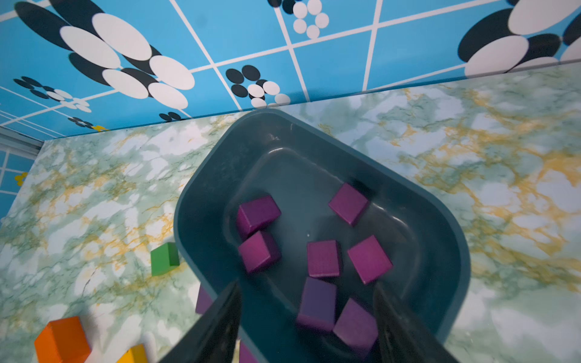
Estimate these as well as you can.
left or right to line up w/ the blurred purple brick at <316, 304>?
Hmm, right.
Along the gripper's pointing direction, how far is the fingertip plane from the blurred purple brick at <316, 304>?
Estimated 4.9 centimeters.
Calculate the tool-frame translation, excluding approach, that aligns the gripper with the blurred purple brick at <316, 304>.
Move the gripper 1.2 centimeters right and 8.3 centimeters down.
